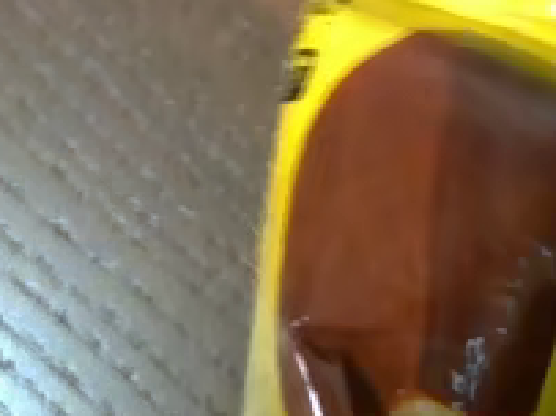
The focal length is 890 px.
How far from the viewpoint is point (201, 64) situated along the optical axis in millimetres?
104

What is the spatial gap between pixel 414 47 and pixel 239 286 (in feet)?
0.125

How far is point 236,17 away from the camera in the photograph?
0.341 ft

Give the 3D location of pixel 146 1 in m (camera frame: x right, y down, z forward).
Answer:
(-0.015, -0.023, 0.104)

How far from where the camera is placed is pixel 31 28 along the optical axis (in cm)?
10.5

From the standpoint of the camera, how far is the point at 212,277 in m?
0.105

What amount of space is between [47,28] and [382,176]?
4.8cm

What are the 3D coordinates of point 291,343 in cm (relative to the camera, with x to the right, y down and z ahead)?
(0.1, 1.2, 7.8)

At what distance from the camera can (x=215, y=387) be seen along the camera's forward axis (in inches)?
4.12

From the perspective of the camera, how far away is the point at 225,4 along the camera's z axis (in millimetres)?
104

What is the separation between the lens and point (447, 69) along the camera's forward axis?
0.077 metres

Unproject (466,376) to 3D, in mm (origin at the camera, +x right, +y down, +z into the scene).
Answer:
(17, 15, 77)

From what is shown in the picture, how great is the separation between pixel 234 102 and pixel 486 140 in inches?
1.44

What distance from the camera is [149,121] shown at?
104mm

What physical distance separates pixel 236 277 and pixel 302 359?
0.092 feet

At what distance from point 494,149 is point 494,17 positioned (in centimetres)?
1.5

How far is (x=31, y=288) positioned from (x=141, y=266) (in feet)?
0.043

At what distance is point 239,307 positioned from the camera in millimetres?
104
